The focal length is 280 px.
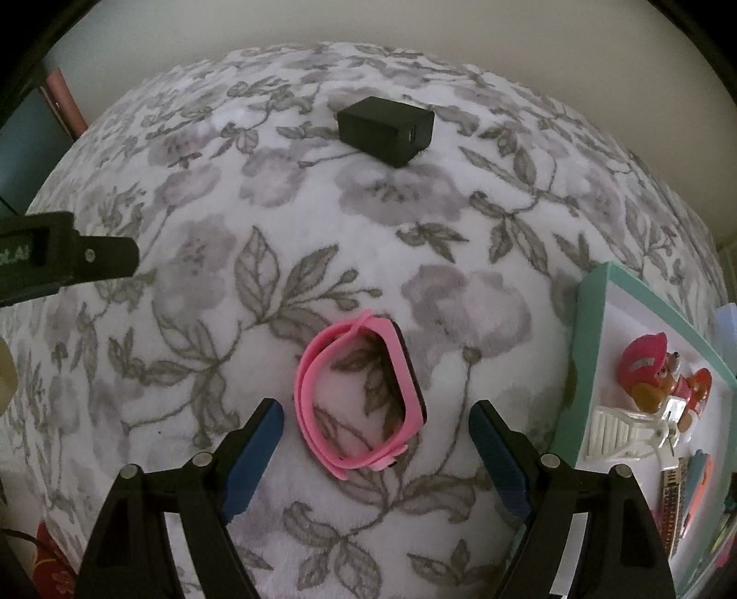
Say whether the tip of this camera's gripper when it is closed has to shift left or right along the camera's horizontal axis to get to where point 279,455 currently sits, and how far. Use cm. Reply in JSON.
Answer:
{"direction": "left", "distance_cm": 4.3}

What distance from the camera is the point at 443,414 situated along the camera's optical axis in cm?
11.9

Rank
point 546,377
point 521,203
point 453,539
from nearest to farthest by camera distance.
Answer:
1. point 453,539
2. point 546,377
3. point 521,203

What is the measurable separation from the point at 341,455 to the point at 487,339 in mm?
87

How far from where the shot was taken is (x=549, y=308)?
0.14 meters

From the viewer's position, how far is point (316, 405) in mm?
120

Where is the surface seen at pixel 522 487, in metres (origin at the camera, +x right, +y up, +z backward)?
(0.042, -0.046, -0.063)

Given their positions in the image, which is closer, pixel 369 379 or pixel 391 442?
pixel 391 442

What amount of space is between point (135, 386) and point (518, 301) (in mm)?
220

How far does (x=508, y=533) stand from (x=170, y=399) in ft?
0.61

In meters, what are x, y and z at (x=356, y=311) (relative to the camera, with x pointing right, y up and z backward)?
(-0.008, 0.006, -0.133)

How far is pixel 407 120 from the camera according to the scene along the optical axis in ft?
0.45

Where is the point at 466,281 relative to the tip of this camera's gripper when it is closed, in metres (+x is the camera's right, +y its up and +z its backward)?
(0.046, 0.058, -0.009)

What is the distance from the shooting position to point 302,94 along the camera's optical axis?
0.639 ft

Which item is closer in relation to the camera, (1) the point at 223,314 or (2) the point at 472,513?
(2) the point at 472,513

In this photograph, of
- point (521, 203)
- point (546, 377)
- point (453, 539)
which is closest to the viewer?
point (453, 539)

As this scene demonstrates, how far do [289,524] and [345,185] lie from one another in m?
0.18

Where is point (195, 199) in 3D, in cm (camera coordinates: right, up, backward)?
(-12.5, 8.8, -15.6)

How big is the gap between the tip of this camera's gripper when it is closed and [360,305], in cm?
4.6

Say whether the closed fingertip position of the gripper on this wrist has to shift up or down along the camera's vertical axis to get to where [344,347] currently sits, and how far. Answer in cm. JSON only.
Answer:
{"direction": "up", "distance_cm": 2.6}

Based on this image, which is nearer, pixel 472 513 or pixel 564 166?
pixel 472 513

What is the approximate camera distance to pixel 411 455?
11.4 centimetres

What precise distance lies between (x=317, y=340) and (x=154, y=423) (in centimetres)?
10.6

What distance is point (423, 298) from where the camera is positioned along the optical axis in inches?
5.32

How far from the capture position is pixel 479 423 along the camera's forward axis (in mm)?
102

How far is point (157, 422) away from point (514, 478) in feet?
0.54

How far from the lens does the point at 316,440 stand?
104 mm
